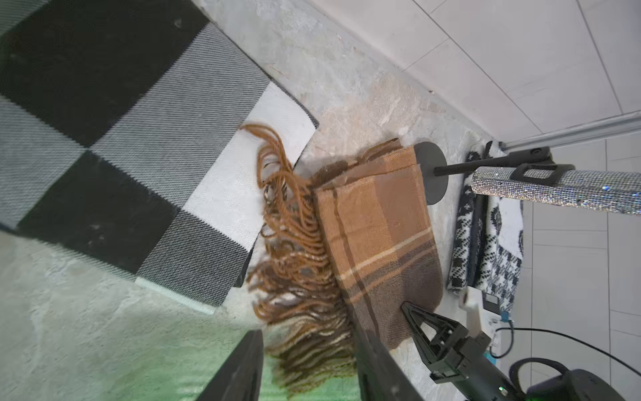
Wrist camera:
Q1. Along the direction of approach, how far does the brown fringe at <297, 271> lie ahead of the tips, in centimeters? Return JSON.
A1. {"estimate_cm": 14.7}

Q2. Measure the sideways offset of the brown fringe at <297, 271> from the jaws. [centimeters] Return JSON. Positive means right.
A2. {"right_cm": -2.1}

